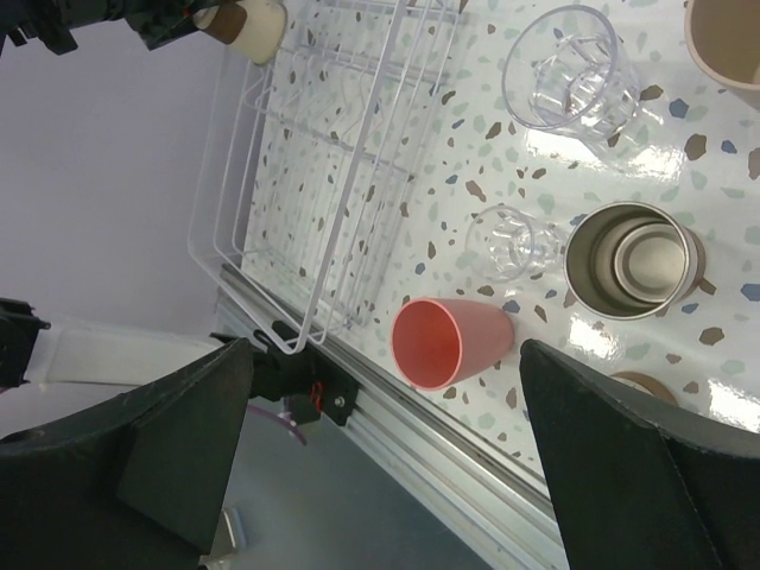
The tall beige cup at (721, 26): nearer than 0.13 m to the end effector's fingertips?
no
